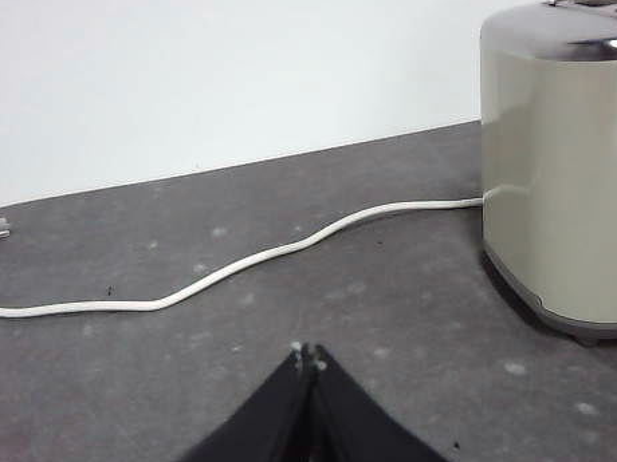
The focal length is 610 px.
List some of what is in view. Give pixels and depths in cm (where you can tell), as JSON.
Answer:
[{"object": "white power cord", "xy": [200, 285]}, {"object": "toaster", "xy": [608, 162], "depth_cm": 30.3}]

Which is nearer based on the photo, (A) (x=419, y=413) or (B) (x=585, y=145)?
(B) (x=585, y=145)

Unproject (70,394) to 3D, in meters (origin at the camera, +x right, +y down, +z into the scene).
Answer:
(-0.155, 0.107, 0.396)

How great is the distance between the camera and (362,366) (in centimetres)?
37.6

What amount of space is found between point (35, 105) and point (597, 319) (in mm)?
637

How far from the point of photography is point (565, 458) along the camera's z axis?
29.1 cm

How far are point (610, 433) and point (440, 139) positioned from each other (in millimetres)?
487

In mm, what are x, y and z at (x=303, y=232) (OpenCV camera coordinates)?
(-4, 1, 566)

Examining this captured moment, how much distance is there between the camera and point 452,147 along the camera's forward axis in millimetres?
710

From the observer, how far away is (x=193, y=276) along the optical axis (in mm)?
518

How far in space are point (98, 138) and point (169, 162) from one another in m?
0.087

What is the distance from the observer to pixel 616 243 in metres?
0.320

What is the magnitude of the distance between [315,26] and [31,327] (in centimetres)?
46.1

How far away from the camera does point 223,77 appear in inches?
28.86

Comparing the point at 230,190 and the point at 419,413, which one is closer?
the point at 419,413

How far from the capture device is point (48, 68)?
70.1 cm

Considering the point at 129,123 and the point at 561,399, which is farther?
the point at 129,123

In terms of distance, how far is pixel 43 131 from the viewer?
728 mm
